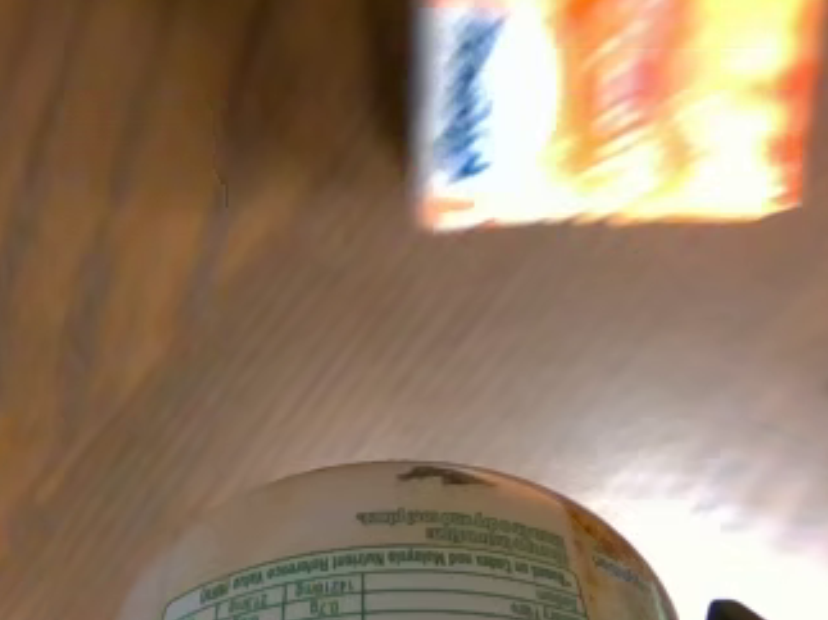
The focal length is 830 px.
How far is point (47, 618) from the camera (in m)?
0.238
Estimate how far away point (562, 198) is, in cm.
18.7
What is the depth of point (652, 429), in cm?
21.2
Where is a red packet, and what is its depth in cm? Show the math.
Position in the image: (616, 65)
Endpoints: (415, 82), (812, 76)
Size in the image = √((812 − 415)² + (82 − 76)²) = 397 px
True size ≈ 8.8 cm
Distance from the camera = focal length × true size / size in the image = 830 × 8.8 / 397 = 18.4 cm
